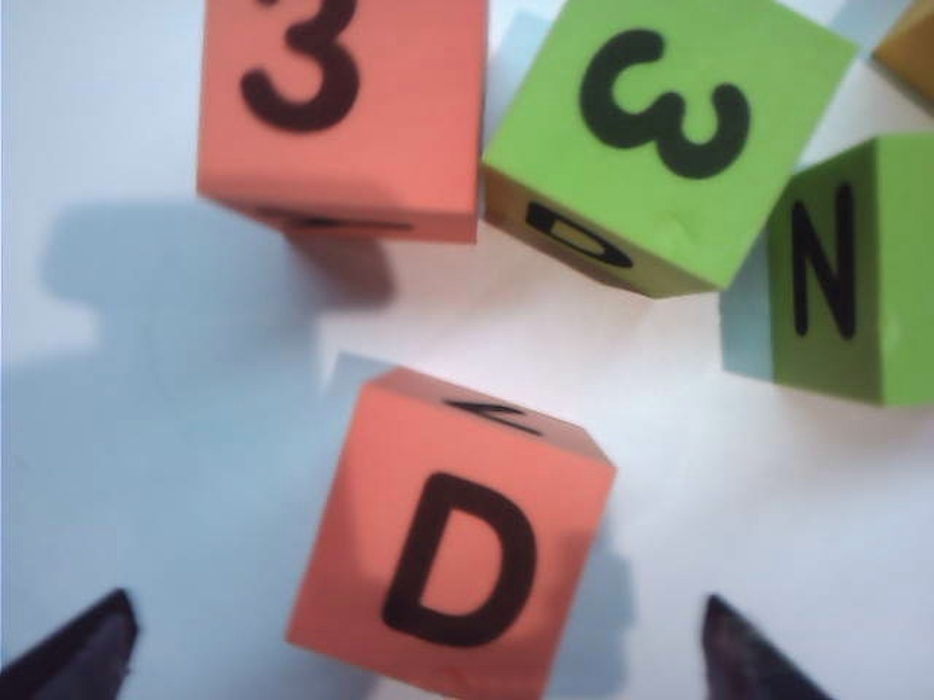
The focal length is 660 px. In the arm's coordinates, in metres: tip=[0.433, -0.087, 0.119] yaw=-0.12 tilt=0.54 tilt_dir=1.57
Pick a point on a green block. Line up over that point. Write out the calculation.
Green block: pixel (639, 159)
Where the gripper would land: (439, 561)
Error right in the image ≈ 0.034 m
Error up in the image ≈ 0.074 m
Image right, in the arm's axes = (cos(yaw), sin(yaw)) = (cos(-0.12), sin(-0.12)) = (0.993, -0.120)
Image up, in the arm's axes = (-sin(yaw), cos(yaw)) = (0.120, 0.993)
Move = error right × image right + error up × image up = 0.034 × (0.993, -0.120) + 0.074 × (0.120, 0.993) = (0.043, 0.069) m
New position = tip + move = (0.433, -0.087) + (0.043, 0.069) = (0.476, -0.018) m
Length of the move = √(0.043² + 0.069²) = 0.081 m
Already lined up (within 0.02 m)? 0.081 ≥ 0.02, so no
